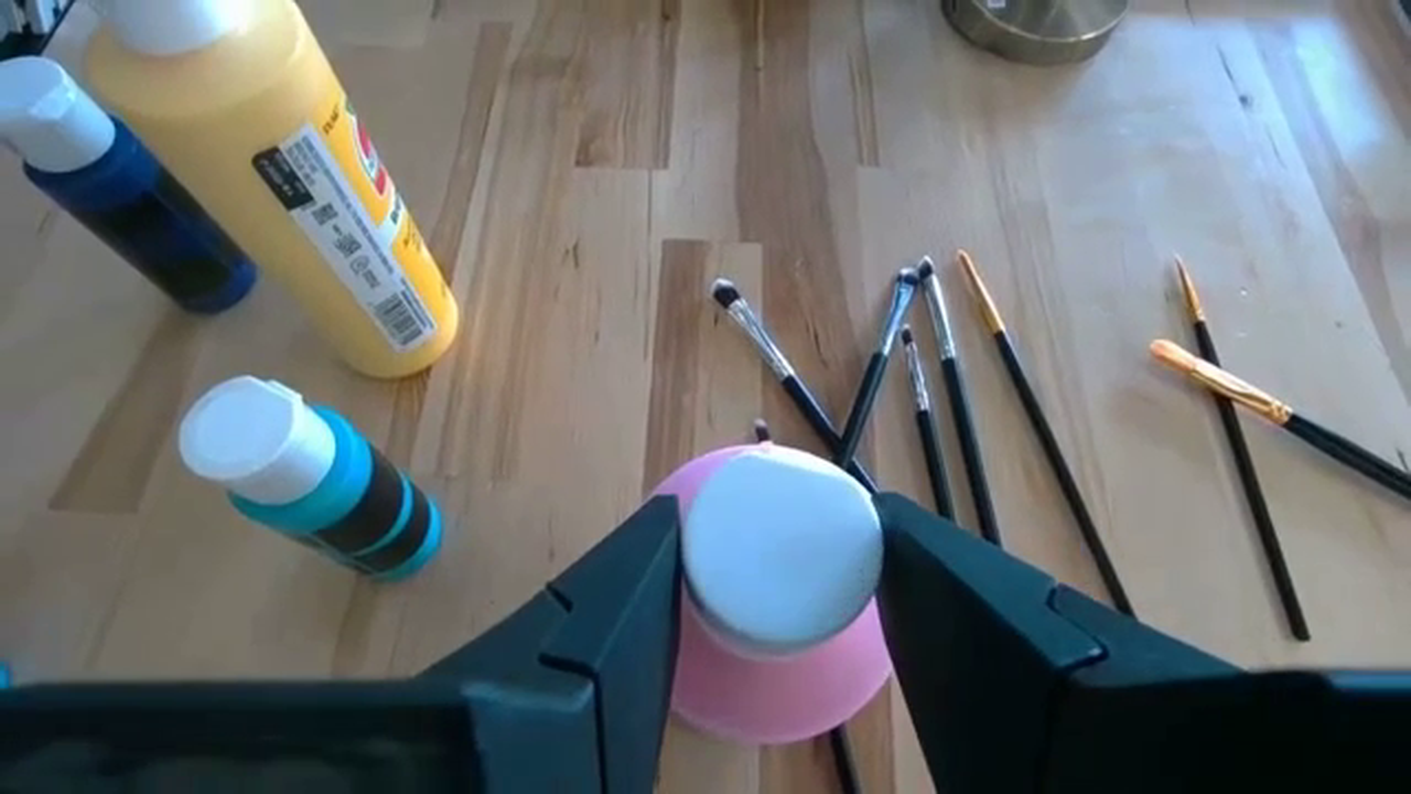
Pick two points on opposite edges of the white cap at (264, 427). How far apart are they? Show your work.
Actual size: about 2.6 cm
Opposite edges: (234, 490), (285, 387)
Size in the image = sqrt((285 - 234)^2 + (490 - 387)^2) = 115 px
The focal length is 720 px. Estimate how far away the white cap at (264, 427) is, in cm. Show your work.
Distance = focal length * actual size / size in the image = 720 * 2.6 / 115 = 16.3 cm
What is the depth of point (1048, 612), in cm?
6.8
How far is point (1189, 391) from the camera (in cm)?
29.0
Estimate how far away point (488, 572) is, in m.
0.251
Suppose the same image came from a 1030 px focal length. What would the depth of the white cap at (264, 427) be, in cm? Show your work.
Distance = focal length * actual size / size in the image = 1030 * 2.6 / 115 = 23.3 cm
